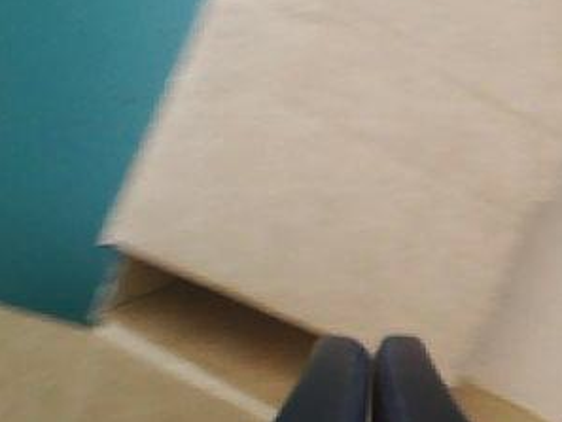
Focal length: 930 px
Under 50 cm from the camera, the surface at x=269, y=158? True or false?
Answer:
True
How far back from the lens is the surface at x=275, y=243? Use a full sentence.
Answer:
The estimated depth of the surface at x=275, y=243 from the camera is 23.4 cm.
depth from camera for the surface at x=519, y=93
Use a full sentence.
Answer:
The range from the camera to the surface at x=519, y=93 is 24.0 cm.
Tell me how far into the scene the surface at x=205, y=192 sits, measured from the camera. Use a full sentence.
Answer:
Seen from the camera, the surface at x=205, y=192 lies at a depth of 23.4 cm.
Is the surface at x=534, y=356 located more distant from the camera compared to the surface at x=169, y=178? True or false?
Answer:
True
